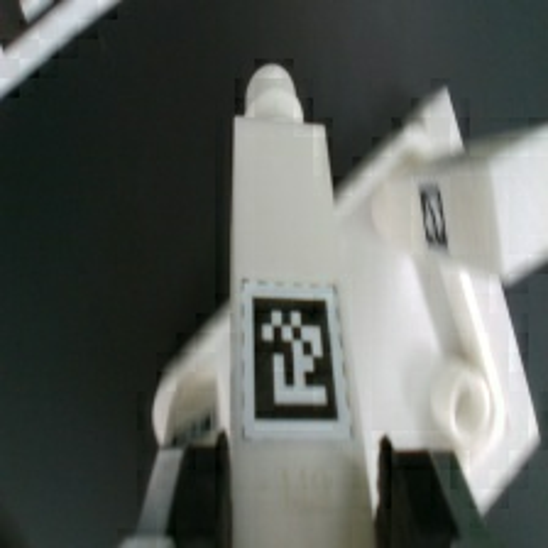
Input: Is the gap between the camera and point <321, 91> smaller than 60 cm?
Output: yes
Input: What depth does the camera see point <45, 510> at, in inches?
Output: about 10.4 in
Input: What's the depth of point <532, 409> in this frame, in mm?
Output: about 295 mm
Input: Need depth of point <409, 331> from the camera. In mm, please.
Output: about 302 mm
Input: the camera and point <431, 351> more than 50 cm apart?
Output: no
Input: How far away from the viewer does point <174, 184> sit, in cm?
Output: about 26.7 cm
